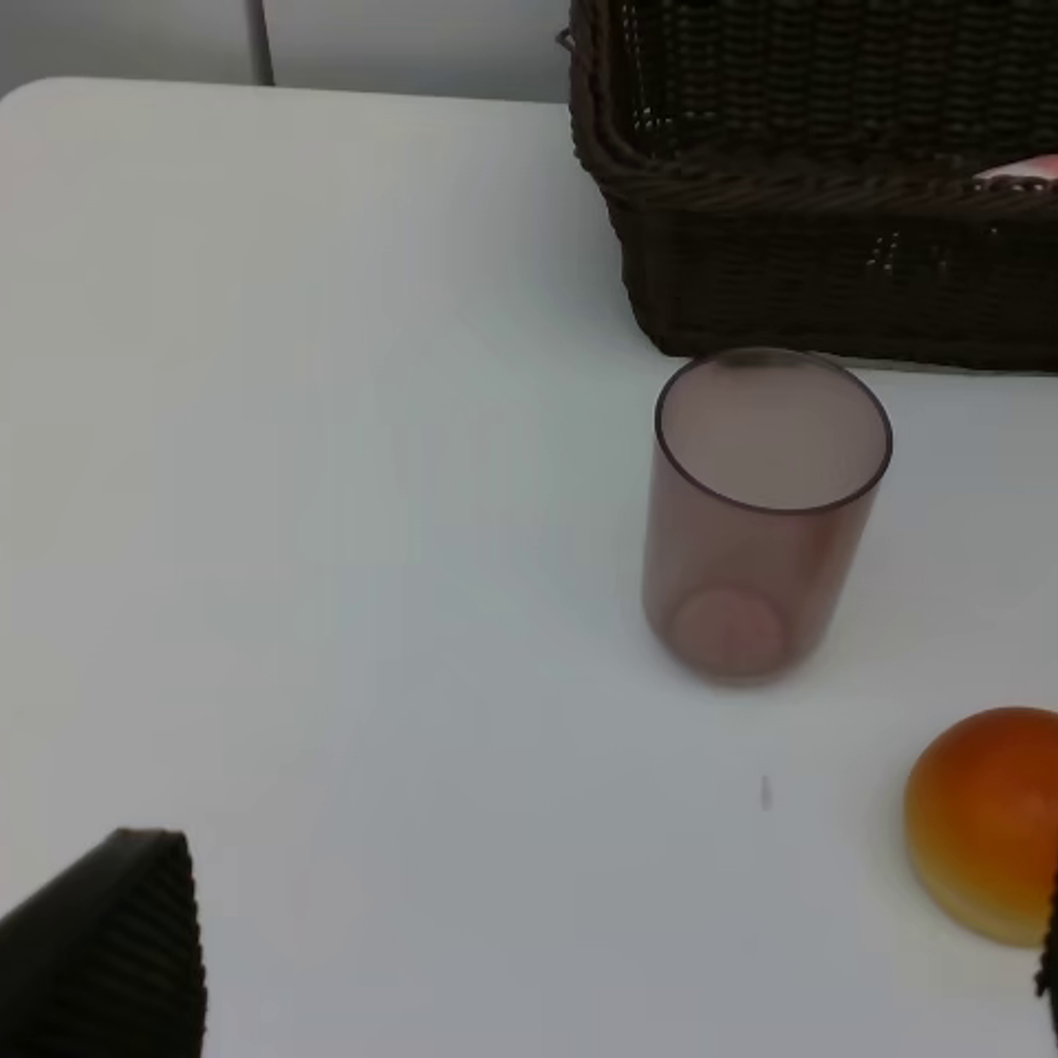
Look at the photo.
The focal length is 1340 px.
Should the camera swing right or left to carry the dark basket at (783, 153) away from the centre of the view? left
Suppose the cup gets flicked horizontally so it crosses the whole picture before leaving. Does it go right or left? left
